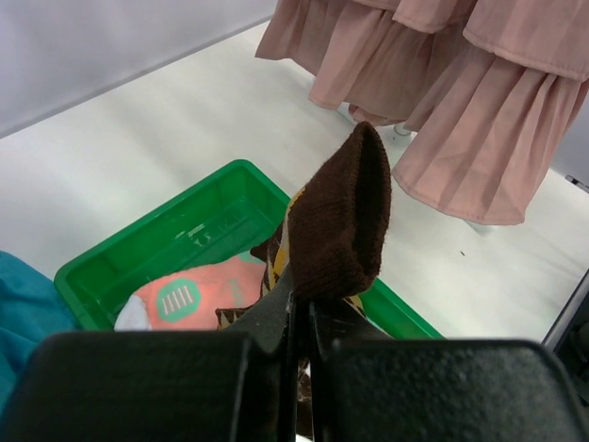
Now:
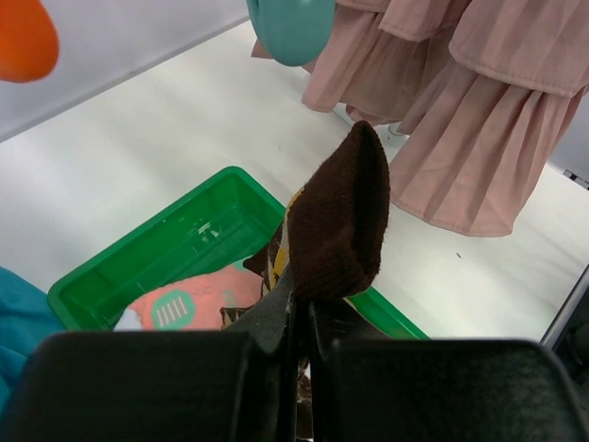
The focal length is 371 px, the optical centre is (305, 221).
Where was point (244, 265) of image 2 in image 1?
[252, 253]
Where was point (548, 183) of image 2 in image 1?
[550, 186]
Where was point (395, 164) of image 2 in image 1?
[408, 155]
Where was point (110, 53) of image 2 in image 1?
[122, 49]
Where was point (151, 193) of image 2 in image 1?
[158, 185]
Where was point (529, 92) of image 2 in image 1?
[544, 76]
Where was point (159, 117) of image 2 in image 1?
[168, 113]
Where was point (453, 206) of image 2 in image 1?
[466, 192]
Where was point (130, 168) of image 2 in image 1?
[138, 160]
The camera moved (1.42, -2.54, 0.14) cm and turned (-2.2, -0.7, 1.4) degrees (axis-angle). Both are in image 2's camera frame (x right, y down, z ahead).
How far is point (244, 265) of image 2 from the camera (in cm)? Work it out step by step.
Same point in image 1: (252, 253)
Lens distortion: small
Corrected for the turn = (252, 253) rotated by (2.2, 0.7, -1.4) degrees = (257, 240)
Parallax in y = 240 - 265 = -25 px
Pixels from centre = 240 - 221 = 19 px
Depth = (focal length * move down - pixels from centre * move ahead) / parallax = (371 * (-2.54) - 19 * 0.14) / (-25) = (-942.34 - 2.66) / (-25) = -945 / (-25) = 37.8 cm
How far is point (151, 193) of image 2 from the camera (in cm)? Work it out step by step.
Same point in image 1: (158, 185)
Lens distortion: small
Corrected for the turn = (158, 185) rotated by (2.2, 0.7, -1.4) degrees = (162, 174)
Parallax in y = 174 - 193 = -19 px
Pixels from centre = 174 - 221 = -47 px
Depth = (focal length * move down - pixels from centre * move ahead) / parallax = (371 * (-2.54) - (-47) * 0.14) / (-19) = (-942.34 - (-6.58)) / (-19) = -935.76 / (-19) = 49.3 cm
